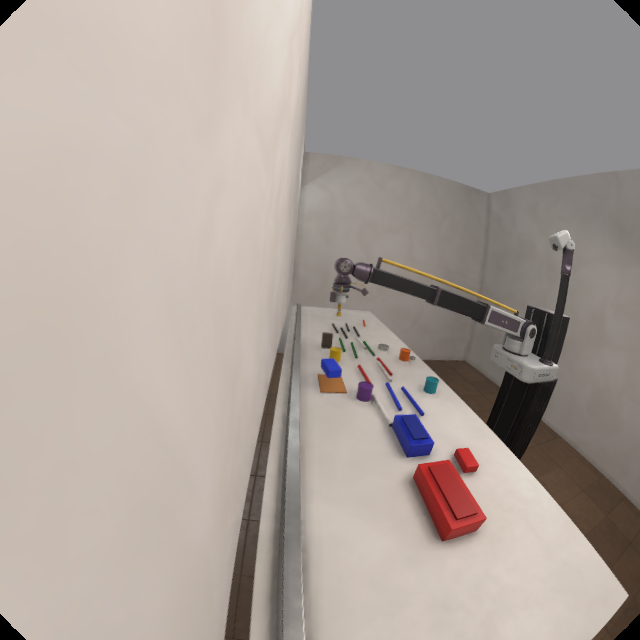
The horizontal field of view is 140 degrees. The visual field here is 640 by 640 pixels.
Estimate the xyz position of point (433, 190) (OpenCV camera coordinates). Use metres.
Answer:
(1.596, -1.821, 3.135)

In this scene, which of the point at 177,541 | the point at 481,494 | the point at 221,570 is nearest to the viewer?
the point at 177,541

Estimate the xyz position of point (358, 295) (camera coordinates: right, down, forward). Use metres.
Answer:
(0.514, -0.327, 3.458)

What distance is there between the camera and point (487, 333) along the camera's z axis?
3.33m

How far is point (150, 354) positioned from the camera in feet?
0.50

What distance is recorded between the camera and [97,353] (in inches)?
3.78

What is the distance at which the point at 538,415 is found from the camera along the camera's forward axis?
43.63 inches

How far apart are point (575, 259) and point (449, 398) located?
2430 mm

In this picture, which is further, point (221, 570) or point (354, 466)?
point (354, 466)

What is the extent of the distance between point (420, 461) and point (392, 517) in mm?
231

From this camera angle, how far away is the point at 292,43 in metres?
0.46

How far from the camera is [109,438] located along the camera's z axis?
99mm

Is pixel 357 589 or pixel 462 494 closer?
pixel 357 589

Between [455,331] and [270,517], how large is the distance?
393.9 centimetres

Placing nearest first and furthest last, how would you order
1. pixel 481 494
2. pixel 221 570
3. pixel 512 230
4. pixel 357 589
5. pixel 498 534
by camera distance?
1. pixel 221 570
2. pixel 357 589
3. pixel 498 534
4. pixel 481 494
5. pixel 512 230

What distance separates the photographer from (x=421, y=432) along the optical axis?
702 millimetres

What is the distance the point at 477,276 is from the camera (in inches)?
137.62

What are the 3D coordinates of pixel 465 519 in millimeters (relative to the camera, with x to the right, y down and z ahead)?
(313, 429, 385)

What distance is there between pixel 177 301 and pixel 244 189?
0.25 meters

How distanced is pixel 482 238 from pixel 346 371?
3501 mm

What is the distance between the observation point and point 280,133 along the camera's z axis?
0.63 metres

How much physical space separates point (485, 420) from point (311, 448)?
2370 mm

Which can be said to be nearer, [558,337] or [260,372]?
[260,372]
